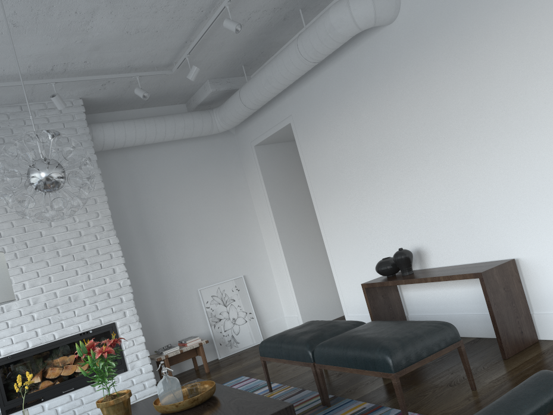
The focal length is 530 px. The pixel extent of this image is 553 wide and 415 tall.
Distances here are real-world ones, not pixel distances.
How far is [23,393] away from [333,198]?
3536 mm

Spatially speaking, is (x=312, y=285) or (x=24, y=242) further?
(x=312, y=285)

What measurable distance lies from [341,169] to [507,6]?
2.26 m

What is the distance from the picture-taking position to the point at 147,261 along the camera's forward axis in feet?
20.6

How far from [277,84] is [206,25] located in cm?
103

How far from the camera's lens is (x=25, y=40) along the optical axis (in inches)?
163

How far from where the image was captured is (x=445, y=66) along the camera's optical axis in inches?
159

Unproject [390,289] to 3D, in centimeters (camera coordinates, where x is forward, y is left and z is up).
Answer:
(489, -106, -76)

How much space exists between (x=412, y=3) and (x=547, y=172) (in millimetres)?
1701

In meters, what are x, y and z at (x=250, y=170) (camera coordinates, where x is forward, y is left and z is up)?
(6.99, 0.35, 0.49)

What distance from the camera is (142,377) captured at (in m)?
5.43

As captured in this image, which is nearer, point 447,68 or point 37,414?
point 447,68

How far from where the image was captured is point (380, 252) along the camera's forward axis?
512cm

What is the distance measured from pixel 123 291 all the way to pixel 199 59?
253 cm

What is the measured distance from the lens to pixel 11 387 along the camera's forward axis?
487 centimetres

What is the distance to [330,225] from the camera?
5.73m

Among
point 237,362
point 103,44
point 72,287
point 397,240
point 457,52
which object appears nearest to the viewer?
point 457,52

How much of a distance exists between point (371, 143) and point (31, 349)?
3.74m

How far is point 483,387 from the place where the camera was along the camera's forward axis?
3205 mm

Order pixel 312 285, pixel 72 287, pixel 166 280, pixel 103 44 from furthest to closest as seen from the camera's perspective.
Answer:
pixel 312 285 > pixel 166 280 > pixel 72 287 > pixel 103 44

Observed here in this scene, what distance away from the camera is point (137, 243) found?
20.5ft

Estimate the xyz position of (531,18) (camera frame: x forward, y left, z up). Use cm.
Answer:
(340, -165, 122)

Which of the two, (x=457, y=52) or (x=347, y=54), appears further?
(x=347, y=54)
